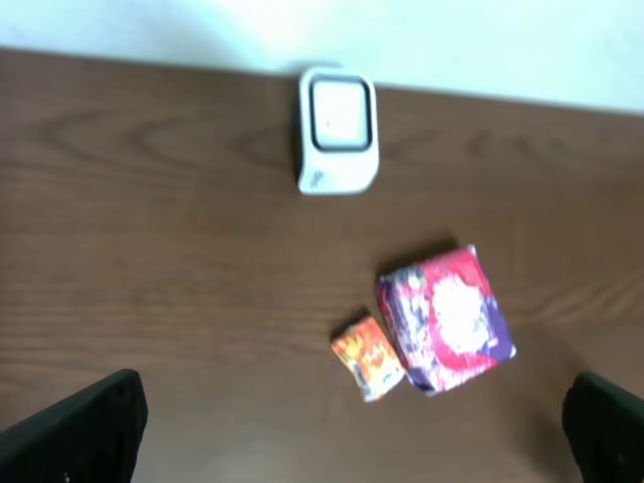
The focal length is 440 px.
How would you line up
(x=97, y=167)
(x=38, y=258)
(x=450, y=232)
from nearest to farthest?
(x=38, y=258) < (x=97, y=167) < (x=450, y=232)

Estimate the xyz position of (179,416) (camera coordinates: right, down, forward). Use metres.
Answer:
(-0.135, 0.166, 0.422)

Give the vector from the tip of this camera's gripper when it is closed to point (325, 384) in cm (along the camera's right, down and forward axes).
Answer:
(-0.1, 11.9, 37.1)

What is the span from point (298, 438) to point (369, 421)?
79mm

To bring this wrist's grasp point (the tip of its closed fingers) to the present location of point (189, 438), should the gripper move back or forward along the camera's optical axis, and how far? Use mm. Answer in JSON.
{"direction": "forward", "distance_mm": 325}

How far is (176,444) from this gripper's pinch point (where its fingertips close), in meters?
0.38

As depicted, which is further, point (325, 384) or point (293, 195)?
point (293, 195)

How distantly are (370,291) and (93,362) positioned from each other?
0.952 ft

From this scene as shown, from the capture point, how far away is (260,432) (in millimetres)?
436

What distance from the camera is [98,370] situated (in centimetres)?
41.6

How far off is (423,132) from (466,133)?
7.0cm

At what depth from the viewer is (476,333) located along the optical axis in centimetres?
46.3

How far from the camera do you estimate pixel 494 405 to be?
50.9 cm

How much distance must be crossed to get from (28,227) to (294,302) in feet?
0.88

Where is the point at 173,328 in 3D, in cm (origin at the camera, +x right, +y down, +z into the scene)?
(-14.6, 8.6, 44.3)

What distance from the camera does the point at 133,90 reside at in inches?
19.73

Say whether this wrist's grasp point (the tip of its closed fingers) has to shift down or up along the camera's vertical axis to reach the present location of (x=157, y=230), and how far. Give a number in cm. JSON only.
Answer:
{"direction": "up", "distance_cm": 4.6}

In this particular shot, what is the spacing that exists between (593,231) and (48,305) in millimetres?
703

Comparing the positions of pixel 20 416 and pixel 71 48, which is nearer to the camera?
pixel 20 416

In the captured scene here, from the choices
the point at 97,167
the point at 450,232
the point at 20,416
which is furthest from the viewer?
the point at 450,232

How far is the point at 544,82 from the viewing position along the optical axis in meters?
0.62

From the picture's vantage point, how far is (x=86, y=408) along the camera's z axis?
0.08 m

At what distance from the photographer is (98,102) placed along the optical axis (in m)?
0.49

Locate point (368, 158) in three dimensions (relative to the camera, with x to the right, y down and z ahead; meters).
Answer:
(0.052, -0.091, 0.480)

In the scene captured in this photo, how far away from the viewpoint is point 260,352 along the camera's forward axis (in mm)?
458

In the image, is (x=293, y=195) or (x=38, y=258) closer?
(x=38, y=258)

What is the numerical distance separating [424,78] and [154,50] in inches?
13.28
